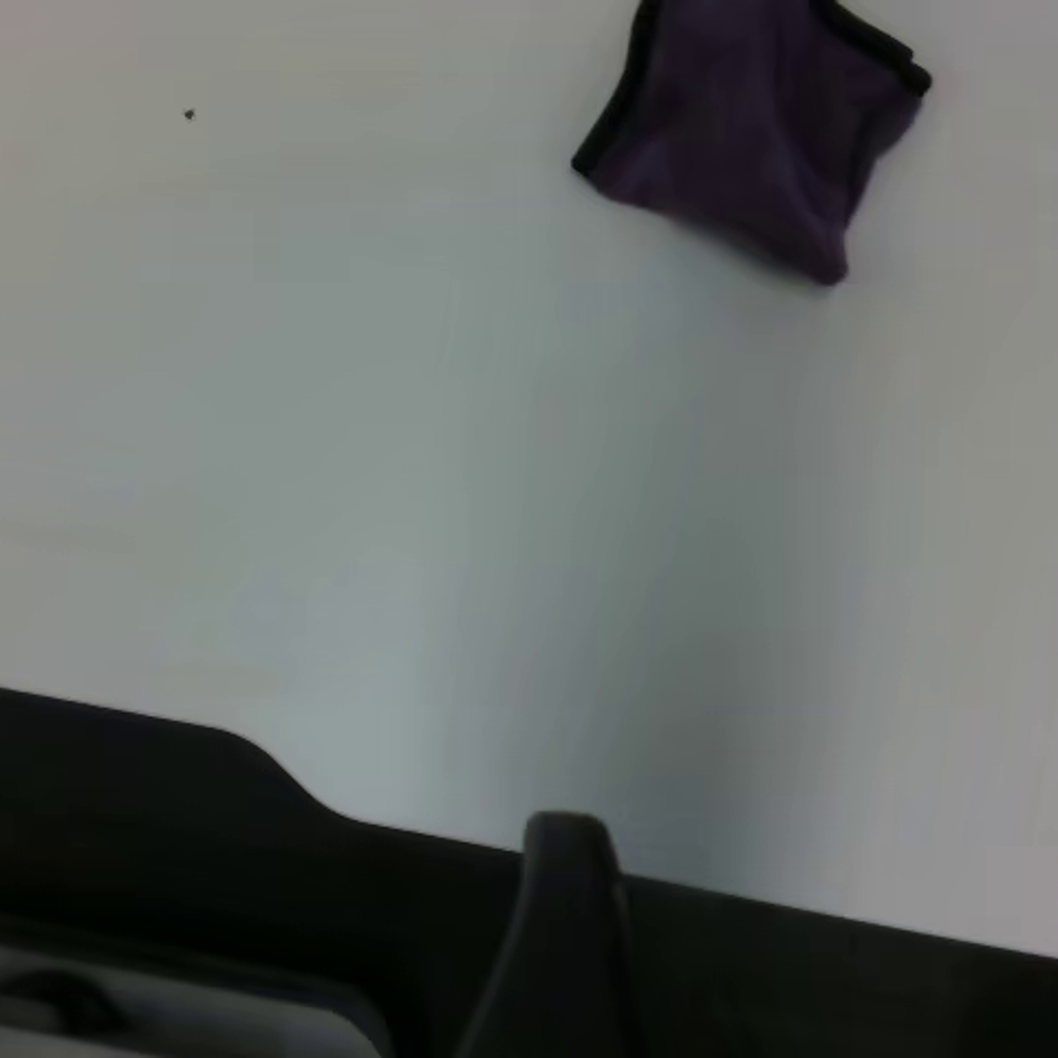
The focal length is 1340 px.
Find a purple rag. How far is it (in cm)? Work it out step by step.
Position in the image: (746, 128)
Edges: (626, 58), (873, 164)
Size in the image = sqrt((873 - 626)**2 + (164 - 58)**2) = 269 px
Real size ~ 10.6 cm
Depth = focal length * real size / size in the image = 1340 * 10.6 / 269 = 52.8 cm
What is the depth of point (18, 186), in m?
0.553
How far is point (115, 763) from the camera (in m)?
0.825
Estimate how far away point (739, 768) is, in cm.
53.1
